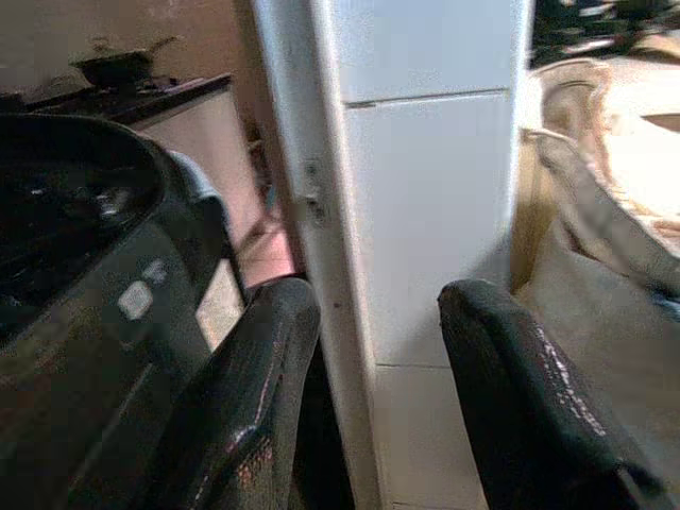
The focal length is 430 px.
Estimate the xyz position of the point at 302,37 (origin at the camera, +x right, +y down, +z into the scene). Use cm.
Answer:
(-2.6, -13.4, 26.6)

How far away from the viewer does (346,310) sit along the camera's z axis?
378 millimetres

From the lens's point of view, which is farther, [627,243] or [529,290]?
[529,290]

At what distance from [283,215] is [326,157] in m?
0.064

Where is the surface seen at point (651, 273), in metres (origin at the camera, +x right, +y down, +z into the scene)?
(0.168, 0.010, 0.235)

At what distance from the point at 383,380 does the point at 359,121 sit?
0.818ft

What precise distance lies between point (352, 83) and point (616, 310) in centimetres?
21.5

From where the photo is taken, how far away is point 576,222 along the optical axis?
0.291m

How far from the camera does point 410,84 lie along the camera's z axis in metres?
0.281

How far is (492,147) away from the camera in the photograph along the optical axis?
29.9cm

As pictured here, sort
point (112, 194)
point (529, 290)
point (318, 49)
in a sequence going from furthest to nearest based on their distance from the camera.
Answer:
point (529, 290) > point (318, 49) > point (112, 194)

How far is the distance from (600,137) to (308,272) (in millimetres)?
246

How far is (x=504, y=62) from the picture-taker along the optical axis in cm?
27.1

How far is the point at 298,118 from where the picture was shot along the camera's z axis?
290 mm

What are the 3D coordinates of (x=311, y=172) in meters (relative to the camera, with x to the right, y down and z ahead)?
(-0.023, -0.059, 0.311)

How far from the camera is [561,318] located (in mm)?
294

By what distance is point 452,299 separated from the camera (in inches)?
3.79

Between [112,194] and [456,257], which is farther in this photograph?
[456,257]

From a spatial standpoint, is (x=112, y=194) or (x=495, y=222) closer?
(x=112, y=194)

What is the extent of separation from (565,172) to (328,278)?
0.195m

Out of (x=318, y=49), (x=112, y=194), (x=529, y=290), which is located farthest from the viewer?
(x=529, y=290)

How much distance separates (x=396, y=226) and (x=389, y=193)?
0.028 meters

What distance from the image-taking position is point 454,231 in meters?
0.335
